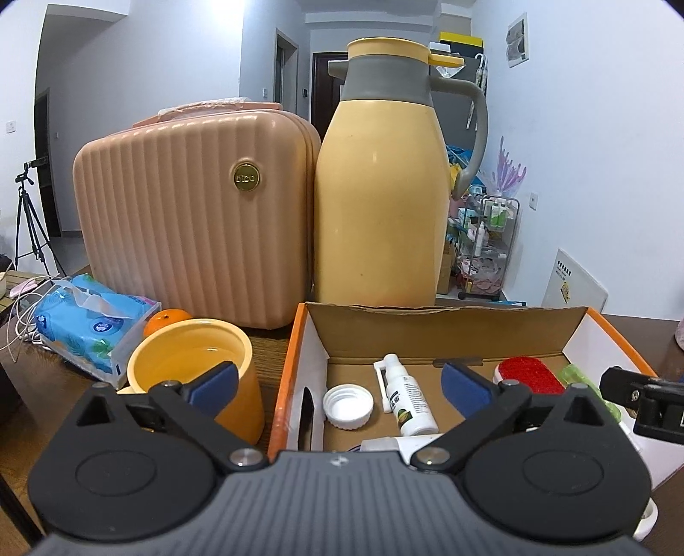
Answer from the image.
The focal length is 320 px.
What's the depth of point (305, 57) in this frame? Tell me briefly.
Point (305, 57) sits 3505 mm from the camera.
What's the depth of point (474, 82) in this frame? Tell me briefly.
Point (474, 82) sits 2189 mm from the camera.
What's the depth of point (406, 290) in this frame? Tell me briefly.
Point (406, 290) sits 314 mm from the camera.
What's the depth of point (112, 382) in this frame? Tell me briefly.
Point (112, 382) sits 247 mm from the camera.
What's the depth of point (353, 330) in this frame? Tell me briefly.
Point (353, 330) sits 302 mm from the camera.
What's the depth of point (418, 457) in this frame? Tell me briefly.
Point (418, 457) sits 60 mm from the camera.
